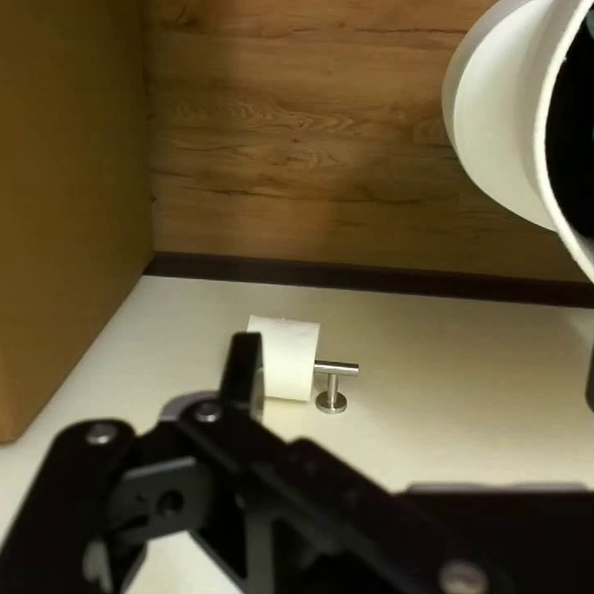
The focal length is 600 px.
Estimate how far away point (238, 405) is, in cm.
12.2
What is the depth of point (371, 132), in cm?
124.0
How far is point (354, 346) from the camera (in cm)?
109.1
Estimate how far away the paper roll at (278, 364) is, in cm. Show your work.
Actual size: about 11.7 cm
Edge pixels: (274, 398), (284, 319)
Size in pixels = sqrt((284 - 274)^2 + (398 - 319)^2) = 80 px
Depth = focal length * actual size / size in pixels = 600 * 11.7 / 80 = 87.8 cm
